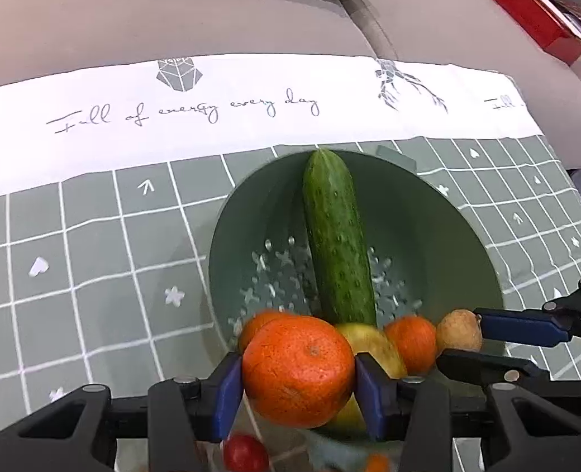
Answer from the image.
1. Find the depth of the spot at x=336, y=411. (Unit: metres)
approximately 0.129 m
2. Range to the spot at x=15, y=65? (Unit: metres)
approximately 0.362 m
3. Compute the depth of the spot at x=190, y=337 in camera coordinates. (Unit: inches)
approximately 10.5 in
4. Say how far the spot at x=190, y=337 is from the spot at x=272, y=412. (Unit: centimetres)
approximately 15.3 cm
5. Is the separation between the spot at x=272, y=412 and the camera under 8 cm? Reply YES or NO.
NO
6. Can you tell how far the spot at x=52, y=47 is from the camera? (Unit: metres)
approximately 0.387 m
